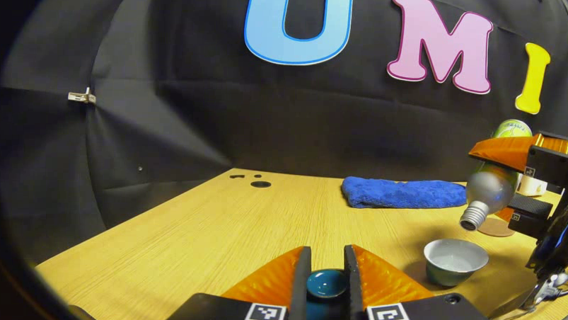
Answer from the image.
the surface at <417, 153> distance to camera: 23.7 inches
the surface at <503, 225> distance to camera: 10.9 inches
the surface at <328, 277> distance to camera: 4.1 inches
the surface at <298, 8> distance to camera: 19.4 inches
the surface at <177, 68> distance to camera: 23.3 inches
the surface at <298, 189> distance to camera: 23.6 inches
